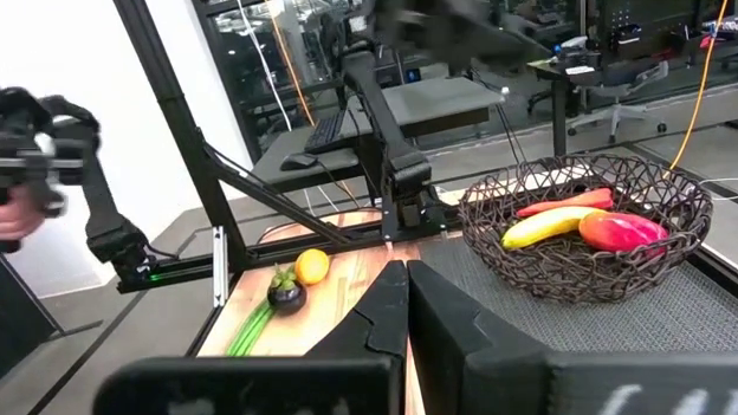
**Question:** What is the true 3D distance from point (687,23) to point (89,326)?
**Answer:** About 3818 mm.

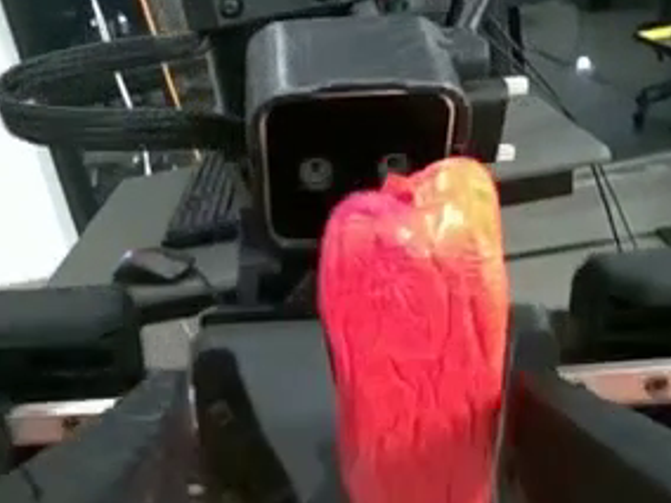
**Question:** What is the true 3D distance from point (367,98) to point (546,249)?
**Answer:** About 3008 mm.

